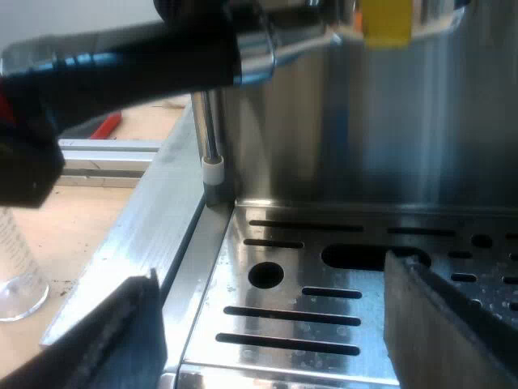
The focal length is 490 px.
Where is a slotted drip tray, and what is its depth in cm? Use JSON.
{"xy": [324, 324], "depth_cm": 23.5}
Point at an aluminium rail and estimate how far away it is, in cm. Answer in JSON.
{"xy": [105, 150], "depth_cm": 43.0}
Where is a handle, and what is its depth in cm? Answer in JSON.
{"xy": [146, 65], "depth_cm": 16.2}
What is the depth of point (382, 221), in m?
0.285
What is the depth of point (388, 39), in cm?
17.1
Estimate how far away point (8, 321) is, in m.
0.331
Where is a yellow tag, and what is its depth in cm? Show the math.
Position in the image: (387, 20)
Endpoints: (362, 23), (411, 23)
Apparent span = 411 - 362 = 49 px
Physical span ~ 1.6 cm
Distance = focal length * physical span / apparent span = 490 * 1.6 / 49 = 16.0 cm
